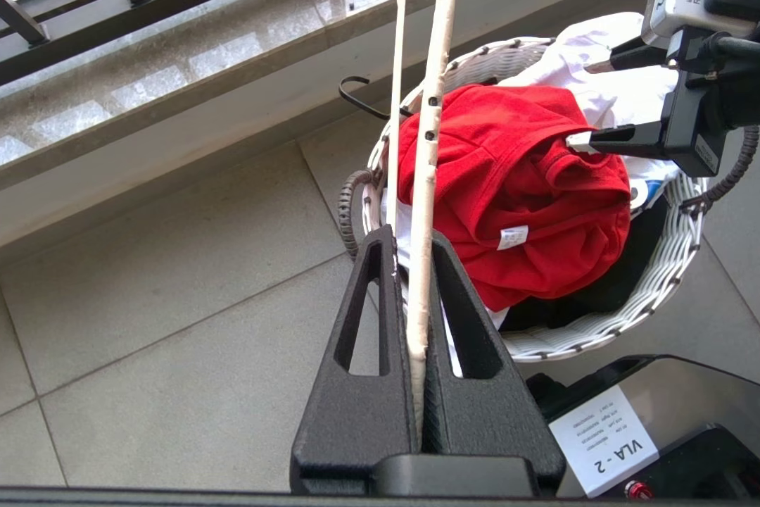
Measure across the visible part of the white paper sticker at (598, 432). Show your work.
Real size ≈ 9.8 cm
Endpoints: (581, 404), (625, 478)
Size in the image = √((625 − 581)² + (478 − 404)²) = 86 px
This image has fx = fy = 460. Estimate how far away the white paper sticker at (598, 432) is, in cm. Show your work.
Depth = focal length × real size ÷ size in the image = 460 × 9.8 ÷ 86 = 52.4 cm
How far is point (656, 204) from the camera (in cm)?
54.4
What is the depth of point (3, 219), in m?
0.698
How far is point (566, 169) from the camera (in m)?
0.448
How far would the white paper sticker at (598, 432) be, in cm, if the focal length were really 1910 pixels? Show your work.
Depth = focal length × real size ÷ size in the image = 1910 × 9.8 ÷ 86 = 217.7 cm
